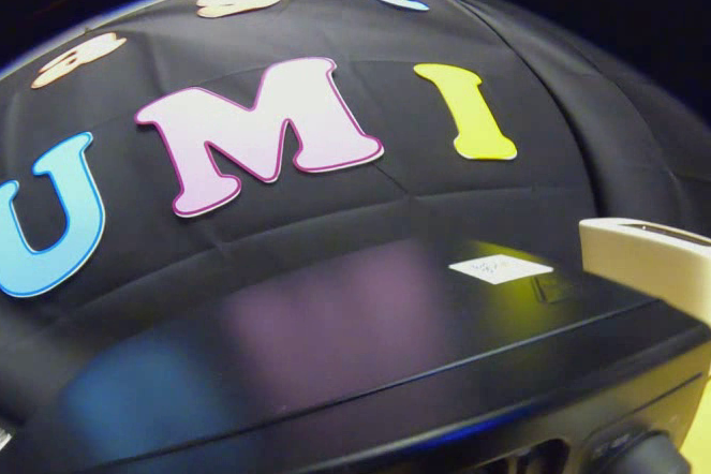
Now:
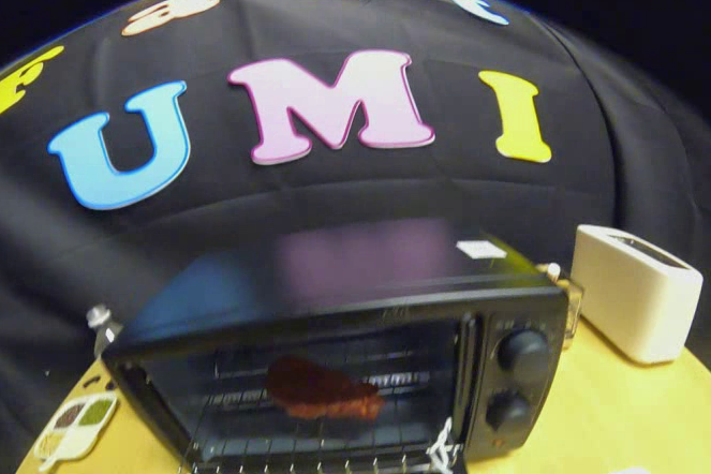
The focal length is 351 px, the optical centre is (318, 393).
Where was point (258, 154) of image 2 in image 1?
[182, 206]
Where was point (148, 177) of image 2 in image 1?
[66, 253]
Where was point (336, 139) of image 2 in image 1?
[268, 171]
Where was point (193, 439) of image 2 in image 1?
out of view
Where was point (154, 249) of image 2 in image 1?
[90, 338]
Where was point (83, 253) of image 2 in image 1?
[19, 350]
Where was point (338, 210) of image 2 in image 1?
[288, 260]
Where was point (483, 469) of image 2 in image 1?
out of view
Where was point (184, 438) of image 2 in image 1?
out of view
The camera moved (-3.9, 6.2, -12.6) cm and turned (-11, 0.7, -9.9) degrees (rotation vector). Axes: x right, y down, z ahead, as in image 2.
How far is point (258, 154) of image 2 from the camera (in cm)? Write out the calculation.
Same point in image 1: (182, 206)
Lens distortion: too large to triangulate
Depth ~ 48.3 cm
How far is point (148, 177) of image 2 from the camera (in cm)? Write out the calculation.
Same point in image 1: (66, 253)
Lens distortion: too large to triangulate
Depth ~ 48.3 cm
